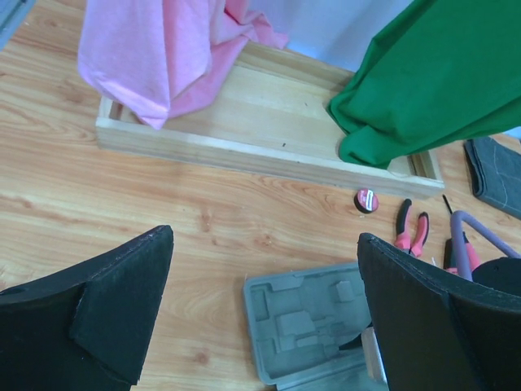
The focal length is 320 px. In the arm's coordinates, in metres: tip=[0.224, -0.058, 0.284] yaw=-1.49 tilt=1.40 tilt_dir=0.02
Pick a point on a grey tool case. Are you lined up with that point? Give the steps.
Grey tool case: pixel (304, 314)
Going straight down, the gripper lands at: (185, 320)
Offset right in the picture ≈ 0.148 m
Offset up in the picture ≈ 0.016 m
Picture right, in the arm's axes = (cos(yaw), sin(yaw)) = (cos(-1.49), sin(-1.49)) = (0.081, -0.997)
Picture up, in the arm's axes = (-sin(yaw), cos(yaw)) = (0.997, 0.081)
Move = offset right × picture right + offset up × picture up = 0.148 × (0.081, -0.997) + 0.016 × (0.997, 0.081) = (0.028, -0.146) m
Target = tip + move = (0.224, -0.058) + (0.028, -0.146) = (0.252, -0.204) m
Distance to move = √(0.028² + (-0.146)²) = 0.149 m
Lined up (within 0.02 m)? 0.149 ≥ 0.02, so no
